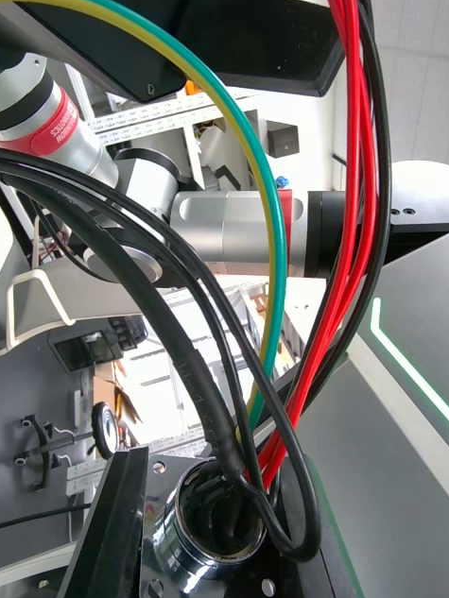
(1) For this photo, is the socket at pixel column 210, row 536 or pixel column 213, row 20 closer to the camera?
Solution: the socket at pixel column 210, row 536
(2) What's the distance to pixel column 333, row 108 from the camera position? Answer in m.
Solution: 2.999m
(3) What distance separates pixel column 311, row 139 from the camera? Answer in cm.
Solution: 307.2cm
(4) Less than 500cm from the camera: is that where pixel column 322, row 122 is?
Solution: yes
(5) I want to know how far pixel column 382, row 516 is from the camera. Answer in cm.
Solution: 15.9cm
